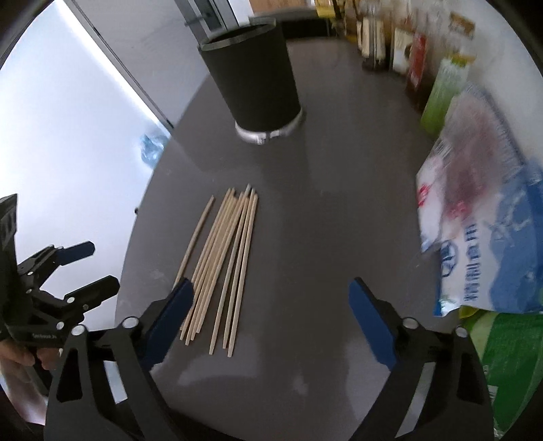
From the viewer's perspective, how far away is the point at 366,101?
28.0 centimetres

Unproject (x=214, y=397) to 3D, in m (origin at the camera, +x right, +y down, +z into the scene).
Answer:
(-0.065, 0.204, 0.177)

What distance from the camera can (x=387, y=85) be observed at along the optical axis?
0.937ft

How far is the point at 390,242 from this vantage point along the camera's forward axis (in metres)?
0.197

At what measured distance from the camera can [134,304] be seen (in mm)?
250

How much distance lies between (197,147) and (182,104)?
4.411 feet

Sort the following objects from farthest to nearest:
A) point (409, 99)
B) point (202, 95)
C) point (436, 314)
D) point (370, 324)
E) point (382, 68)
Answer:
1. point (202, 95)
2. point (382, 68)
3. point (409, 99)
4. point (436, 314)
5. point (370, 324)

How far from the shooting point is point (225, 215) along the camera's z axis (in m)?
0.259

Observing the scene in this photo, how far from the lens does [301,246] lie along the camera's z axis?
222mm

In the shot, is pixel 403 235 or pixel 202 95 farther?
pixel 202 95

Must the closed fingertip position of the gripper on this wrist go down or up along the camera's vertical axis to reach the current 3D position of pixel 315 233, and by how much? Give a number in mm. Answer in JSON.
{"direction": "up", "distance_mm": 28}

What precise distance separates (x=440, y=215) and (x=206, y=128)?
0.387 meters

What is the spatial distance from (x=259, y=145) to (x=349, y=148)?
129 mm

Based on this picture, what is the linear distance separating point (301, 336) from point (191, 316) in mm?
131

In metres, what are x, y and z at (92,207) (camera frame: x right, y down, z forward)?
(-1.168, -0.113, 1.006)

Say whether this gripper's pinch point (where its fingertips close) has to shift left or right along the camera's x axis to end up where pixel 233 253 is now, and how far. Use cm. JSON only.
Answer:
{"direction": "left", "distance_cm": 4.2}

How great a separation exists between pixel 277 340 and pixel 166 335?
0.481 feet

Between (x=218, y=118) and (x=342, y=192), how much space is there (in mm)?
275

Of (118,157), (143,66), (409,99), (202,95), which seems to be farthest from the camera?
(118,157)

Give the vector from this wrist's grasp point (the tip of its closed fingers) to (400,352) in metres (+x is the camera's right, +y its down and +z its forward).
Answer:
(0.045, 0.009, -0.077)

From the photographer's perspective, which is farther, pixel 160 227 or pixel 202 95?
pixel 202 95

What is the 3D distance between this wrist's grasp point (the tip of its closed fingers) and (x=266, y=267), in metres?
0.095

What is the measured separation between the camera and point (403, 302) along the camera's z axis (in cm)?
17.0

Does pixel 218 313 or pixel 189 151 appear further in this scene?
pixel 189 151

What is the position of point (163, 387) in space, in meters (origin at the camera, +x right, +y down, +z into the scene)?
(-0.146, 0.224, 0.192)

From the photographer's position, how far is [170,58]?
2.940ft

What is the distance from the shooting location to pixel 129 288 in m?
0.263
